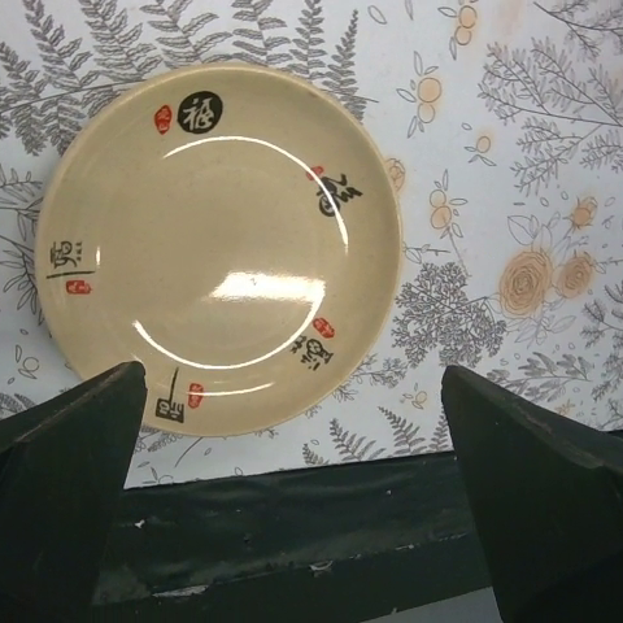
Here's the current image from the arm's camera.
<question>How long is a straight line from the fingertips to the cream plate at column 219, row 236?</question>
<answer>8.9 cm</answer>
